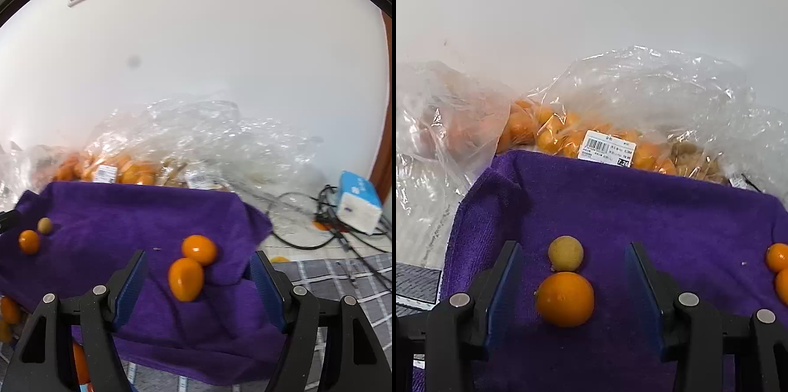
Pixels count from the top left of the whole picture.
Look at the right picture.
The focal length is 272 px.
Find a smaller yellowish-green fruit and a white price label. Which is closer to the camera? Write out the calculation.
Smaller yellowish-green fruit: pixel (565, 253), depth ≈ 17.4 cm
White price label: pixel (607, 149), depth ≈ 29.4 cm
Comparison: 17.4 < 29.4
Answer: smaller yellowish-green fruit
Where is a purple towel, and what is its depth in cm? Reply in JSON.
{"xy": [666, 221], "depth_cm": 25.0}
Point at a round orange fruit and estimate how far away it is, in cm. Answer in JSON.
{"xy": [565, 298], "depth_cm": 13.8}
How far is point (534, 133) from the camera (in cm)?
30.8
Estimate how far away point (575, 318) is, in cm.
13.7
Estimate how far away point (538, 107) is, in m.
0.306
